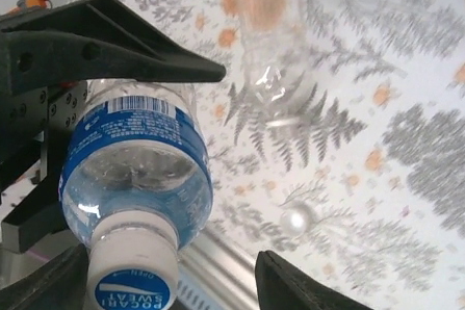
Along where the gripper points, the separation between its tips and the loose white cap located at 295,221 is 19 cm.
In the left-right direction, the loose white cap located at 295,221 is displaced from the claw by 13 cm to the right.
